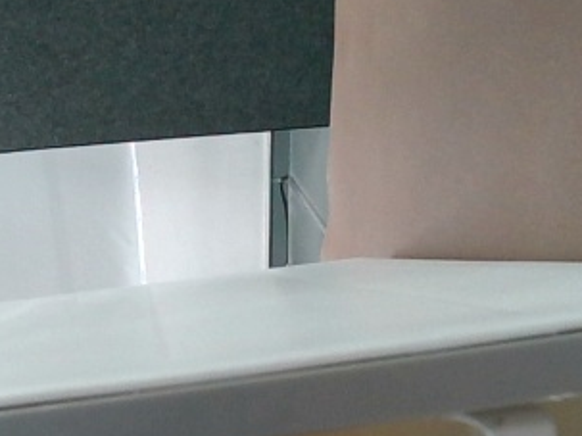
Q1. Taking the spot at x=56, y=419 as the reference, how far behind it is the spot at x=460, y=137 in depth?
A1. 26.7 cm

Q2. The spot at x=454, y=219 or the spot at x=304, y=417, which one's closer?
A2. the spot at x=304, y=417

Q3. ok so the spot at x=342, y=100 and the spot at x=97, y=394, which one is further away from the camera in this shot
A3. the spot at x=342, y=100

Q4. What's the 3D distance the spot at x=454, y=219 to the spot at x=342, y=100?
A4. 19.1 cm

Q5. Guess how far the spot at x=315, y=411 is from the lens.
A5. 12.0 cm

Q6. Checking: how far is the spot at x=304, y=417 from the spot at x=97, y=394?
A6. 3.4 cm

